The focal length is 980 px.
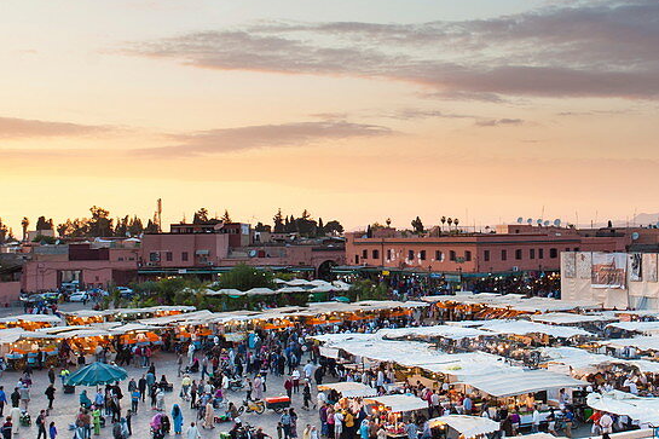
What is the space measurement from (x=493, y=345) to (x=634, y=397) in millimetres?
12077

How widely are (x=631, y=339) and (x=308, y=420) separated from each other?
13.6 m

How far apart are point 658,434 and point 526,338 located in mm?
15213

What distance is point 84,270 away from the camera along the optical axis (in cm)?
7932

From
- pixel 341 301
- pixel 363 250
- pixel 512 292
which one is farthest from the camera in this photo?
pixel 363 250

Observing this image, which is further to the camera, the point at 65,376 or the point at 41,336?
the point at 41,336

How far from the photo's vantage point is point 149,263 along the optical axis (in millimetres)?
81857

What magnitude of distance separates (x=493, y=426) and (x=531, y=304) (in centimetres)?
2642

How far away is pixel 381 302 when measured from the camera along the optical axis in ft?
156

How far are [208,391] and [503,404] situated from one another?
920cm

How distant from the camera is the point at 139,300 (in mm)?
52759

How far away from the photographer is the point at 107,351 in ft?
128

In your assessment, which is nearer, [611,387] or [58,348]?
[611,387]

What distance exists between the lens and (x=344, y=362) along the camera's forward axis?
33.0 meters

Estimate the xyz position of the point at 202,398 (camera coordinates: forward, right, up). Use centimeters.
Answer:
(2802, -344, -495)

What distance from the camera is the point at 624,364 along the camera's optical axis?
28.9 m

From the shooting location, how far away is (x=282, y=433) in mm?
24247

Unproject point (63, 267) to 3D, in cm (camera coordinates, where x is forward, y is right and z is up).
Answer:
(7842, -2001, -366)

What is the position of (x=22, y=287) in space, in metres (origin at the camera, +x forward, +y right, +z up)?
(72.75, -21.32, -4.73)

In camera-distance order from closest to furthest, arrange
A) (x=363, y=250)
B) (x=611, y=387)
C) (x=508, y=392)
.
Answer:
(x=508, y=392)
(x=611, y=387)
(x=363, y=250)

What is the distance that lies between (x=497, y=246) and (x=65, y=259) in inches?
1339

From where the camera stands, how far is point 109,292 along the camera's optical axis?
69.1 m

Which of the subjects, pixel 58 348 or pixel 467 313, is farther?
pixel 467 313
